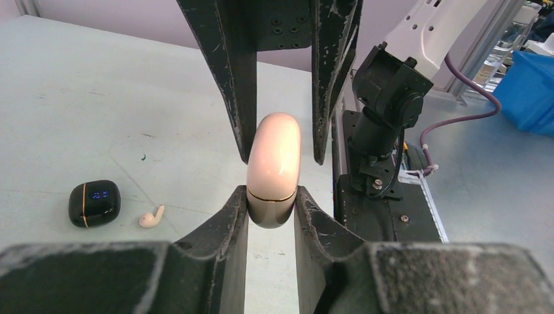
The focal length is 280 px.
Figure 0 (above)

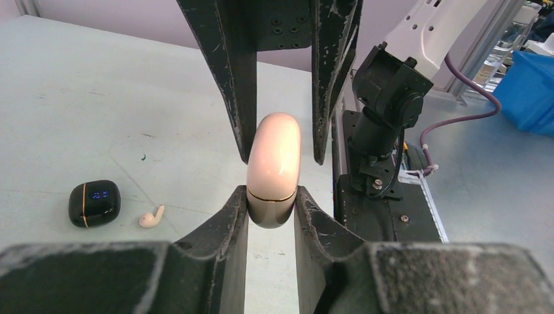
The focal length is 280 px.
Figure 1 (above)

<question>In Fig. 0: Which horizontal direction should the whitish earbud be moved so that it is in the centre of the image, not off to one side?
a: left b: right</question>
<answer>b</answer>
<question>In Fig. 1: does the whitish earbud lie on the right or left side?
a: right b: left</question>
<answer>b</answer>
